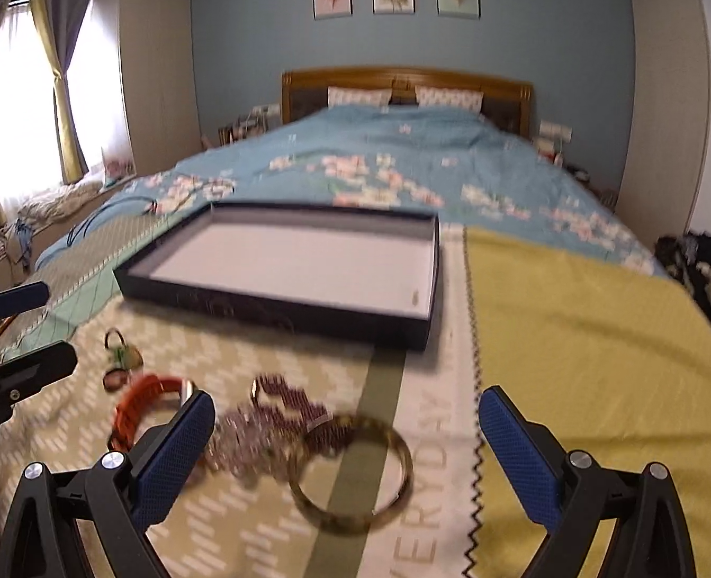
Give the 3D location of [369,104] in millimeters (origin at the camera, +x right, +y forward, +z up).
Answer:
(99, 1913, 1226)

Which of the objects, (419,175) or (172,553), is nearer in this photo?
(172,553)

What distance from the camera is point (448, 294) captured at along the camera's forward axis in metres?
0.277

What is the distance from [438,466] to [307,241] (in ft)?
0.893

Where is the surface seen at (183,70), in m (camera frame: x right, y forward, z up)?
(-1.488, 2.099, 1.965)

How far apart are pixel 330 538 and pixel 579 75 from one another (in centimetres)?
270.0

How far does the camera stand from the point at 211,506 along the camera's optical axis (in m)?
0.125

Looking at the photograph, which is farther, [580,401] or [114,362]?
[114,362]

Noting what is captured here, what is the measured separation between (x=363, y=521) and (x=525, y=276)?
0.268 metres

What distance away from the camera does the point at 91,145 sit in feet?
5.969

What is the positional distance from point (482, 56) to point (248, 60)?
1.810 meters

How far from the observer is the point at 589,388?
7.10 inches

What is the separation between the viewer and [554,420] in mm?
164

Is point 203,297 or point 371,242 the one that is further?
point 371,242

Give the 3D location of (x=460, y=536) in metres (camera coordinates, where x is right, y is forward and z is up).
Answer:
(0.051, 0.114, -0.115)

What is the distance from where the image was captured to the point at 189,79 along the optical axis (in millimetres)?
2201

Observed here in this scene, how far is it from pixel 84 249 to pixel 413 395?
0.510m

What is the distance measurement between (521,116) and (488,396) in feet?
7.633

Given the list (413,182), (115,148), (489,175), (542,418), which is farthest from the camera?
(115,148)

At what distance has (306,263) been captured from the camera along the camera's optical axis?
1.039 feet

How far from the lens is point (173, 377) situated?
0.177 metres

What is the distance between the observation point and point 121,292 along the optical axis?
278mm

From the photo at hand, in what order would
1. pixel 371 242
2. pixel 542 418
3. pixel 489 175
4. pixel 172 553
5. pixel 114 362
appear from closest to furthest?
pixel 172 553
pixel 542 418
pixel 114 362
pixel 371 242
pixel 489 175
